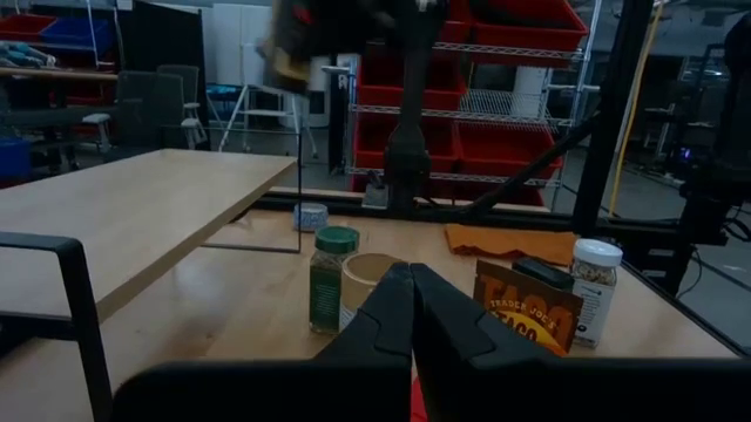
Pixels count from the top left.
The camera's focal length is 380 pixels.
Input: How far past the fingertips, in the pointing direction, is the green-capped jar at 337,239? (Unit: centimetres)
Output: 24.7
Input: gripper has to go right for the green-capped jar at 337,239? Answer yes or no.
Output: No.
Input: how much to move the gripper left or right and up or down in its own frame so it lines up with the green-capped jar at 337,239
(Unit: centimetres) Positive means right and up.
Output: -5.1, -9.5
